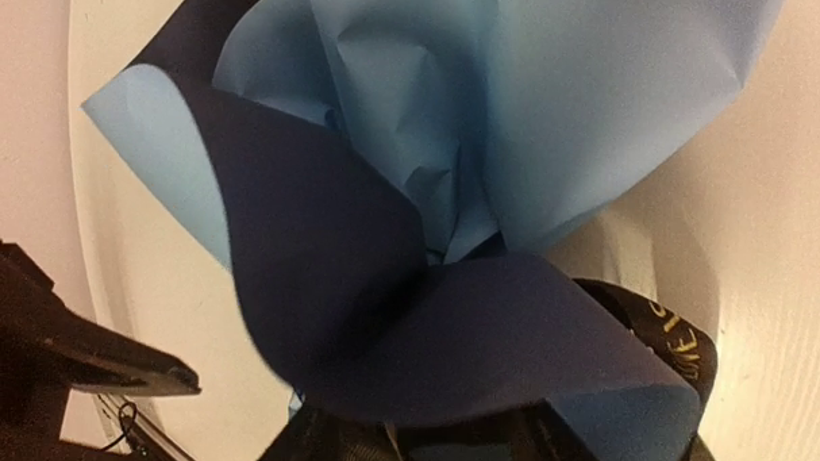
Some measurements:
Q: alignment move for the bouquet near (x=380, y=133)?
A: 0.5 inches left and 1.7 inches up
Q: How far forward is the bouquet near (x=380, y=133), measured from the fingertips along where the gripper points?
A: 2.4 inches
